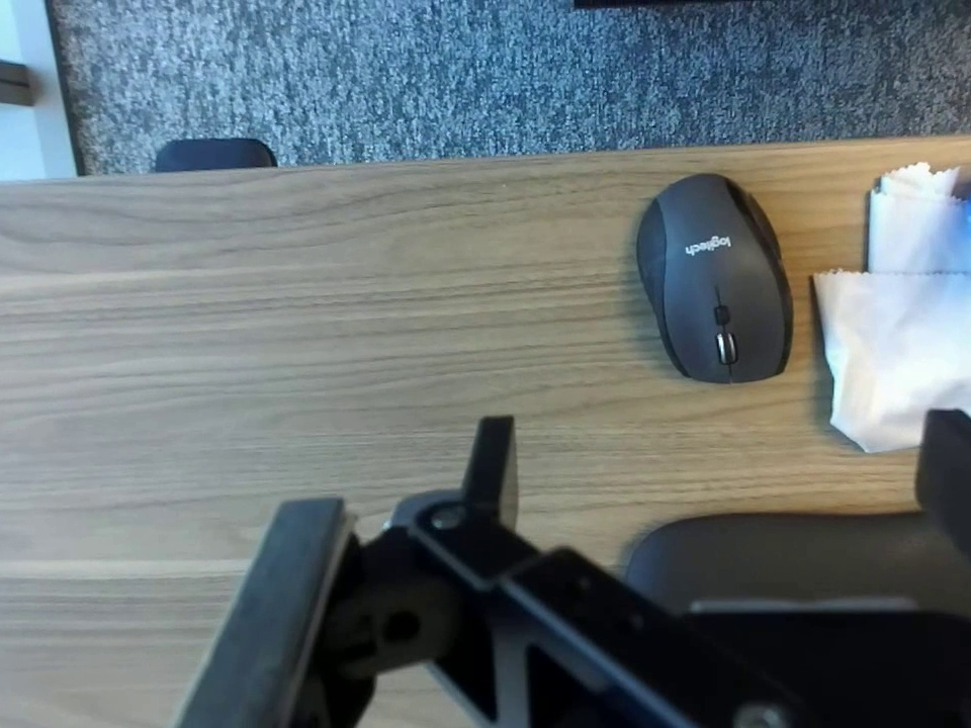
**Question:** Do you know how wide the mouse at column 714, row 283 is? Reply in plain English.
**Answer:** To grasp the mouse at column 714, row 283, the gripper must open about 6.3cm.

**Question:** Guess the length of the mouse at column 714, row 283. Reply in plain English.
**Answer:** The actual length of the mouse at column 714, row 283 is close to 10.3cm.

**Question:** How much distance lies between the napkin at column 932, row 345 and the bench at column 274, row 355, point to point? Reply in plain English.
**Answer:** The real-world distance between the napkin at column 932, row 345 and the bench at column 274, row 355 is approximately 34.7cm.

